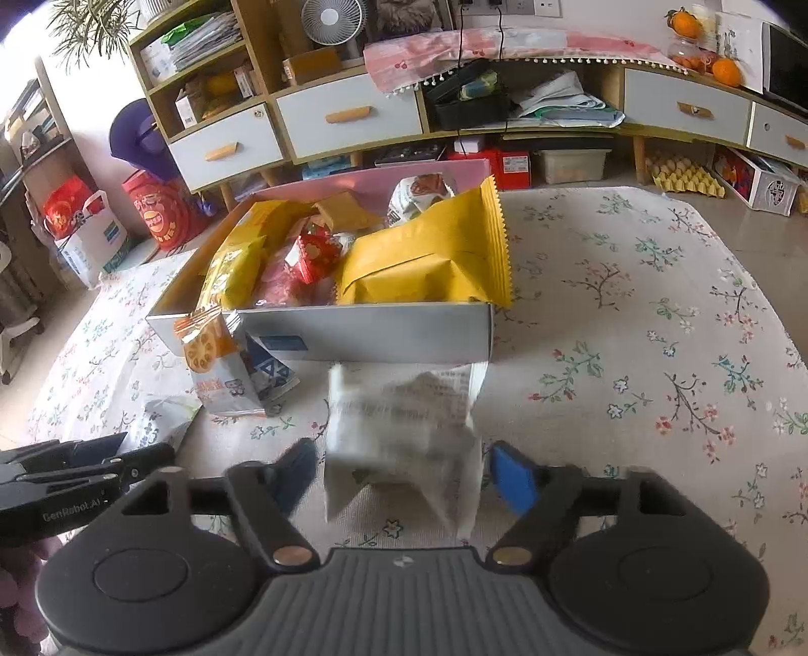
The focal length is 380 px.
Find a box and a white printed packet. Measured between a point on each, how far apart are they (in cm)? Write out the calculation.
Box: pixel (442, 333), depth ~ 19.7 cm
White printed packet: pixel (410, 431), depth ~ 12.8 cm
Difference in the image plane ~ 4.2 cm
Depth difference = 19.7 - 12.8 = 6.9 cm
Distance = sqrt(difference in the image plane**2 + depth difference**2) = sqrt(4.2**2 + 6.9**2) = 8.1 cm
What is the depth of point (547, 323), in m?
0.22
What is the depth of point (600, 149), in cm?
83.8
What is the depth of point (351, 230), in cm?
26.3
